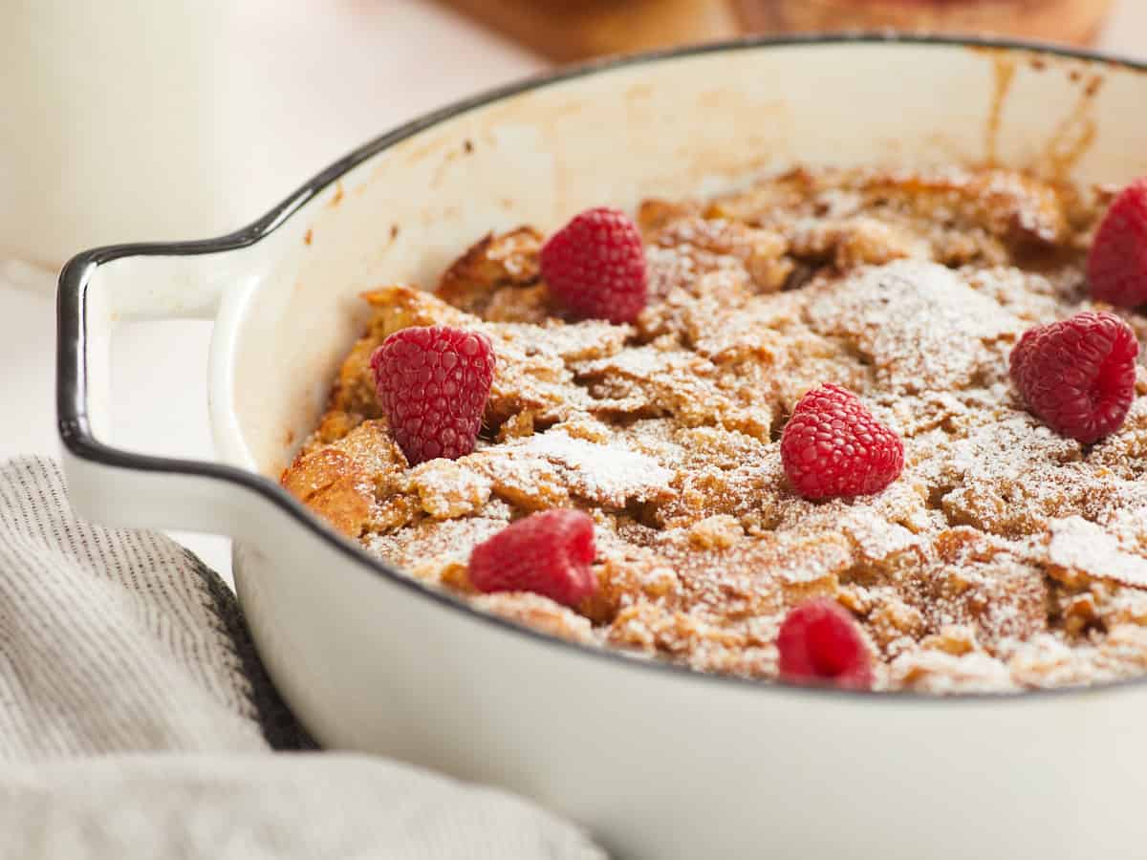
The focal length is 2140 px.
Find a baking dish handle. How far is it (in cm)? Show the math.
Pixel: (91, 388)
Opposite edges: (125, 246), (166, 527)
Span in pixels = sqrt((166 - 125)**2 + (527 - 246)**2) = 284 px
True span ~ 4.4 cm
Distance from the camera = focal length * true span / span in pixels = 2140 * 4.4 / 284 = 33.2 cm
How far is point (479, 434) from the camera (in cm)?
38.2
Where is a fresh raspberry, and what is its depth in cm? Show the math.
Pixel: (434, 389)
Opposite edges: (432, 459), (434, 326)
Span in pixels = sqrt((434 - 432)**2 + (459 - 326)**2) = 133 px
True span ~ 2.3 cm
Distance from the camera = focal length * true span / span in pixels = 2140 * 2.3 / 133 = 37.0 cm
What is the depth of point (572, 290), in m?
0.410
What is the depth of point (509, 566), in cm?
33.4
